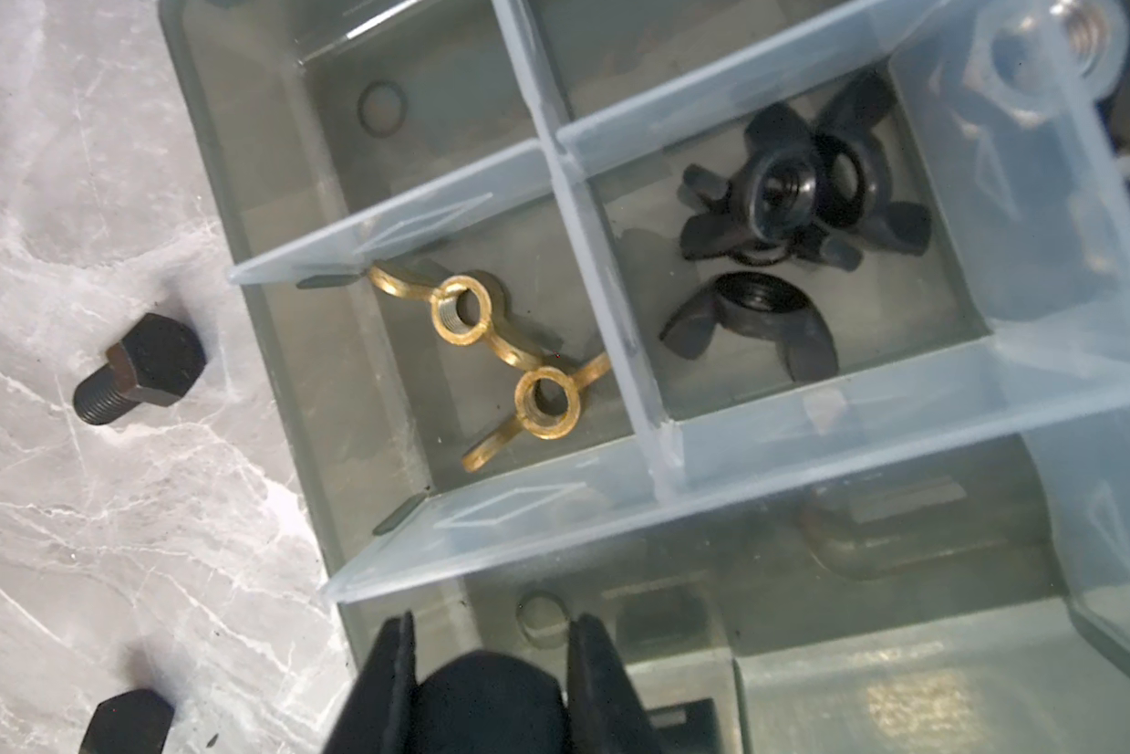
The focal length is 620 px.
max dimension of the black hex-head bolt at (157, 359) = 4.4 cm.
